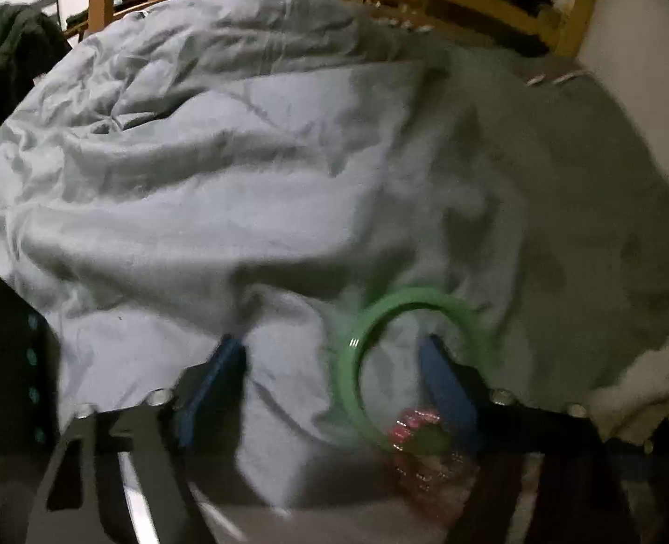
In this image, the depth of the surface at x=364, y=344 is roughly 4 inches.
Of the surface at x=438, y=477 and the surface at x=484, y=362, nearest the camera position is the surface at x=438, y=477.
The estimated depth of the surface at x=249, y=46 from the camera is 7 inches.
